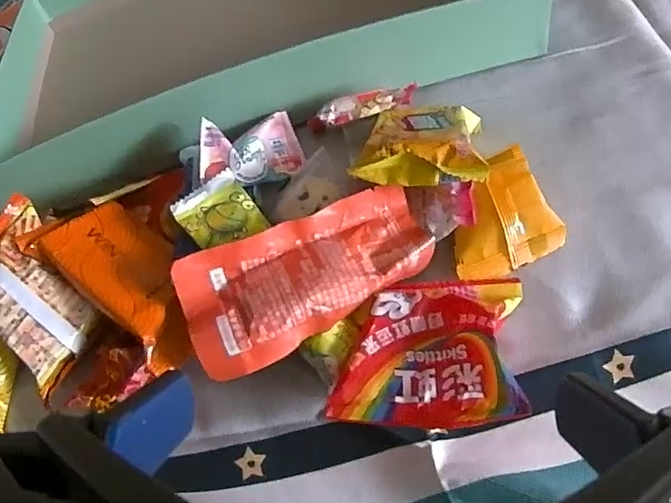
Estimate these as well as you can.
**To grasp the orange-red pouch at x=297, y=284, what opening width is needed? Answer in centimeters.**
5.4 cm.

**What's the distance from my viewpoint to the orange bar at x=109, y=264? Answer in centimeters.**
26.4 cm.

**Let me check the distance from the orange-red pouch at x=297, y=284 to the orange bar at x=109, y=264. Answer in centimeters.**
10.2 cm.

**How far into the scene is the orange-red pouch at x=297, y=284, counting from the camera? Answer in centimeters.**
24.7 cm.

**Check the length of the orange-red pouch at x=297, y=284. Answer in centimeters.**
12.1 cm.

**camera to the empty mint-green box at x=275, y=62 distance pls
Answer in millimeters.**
301 mm.

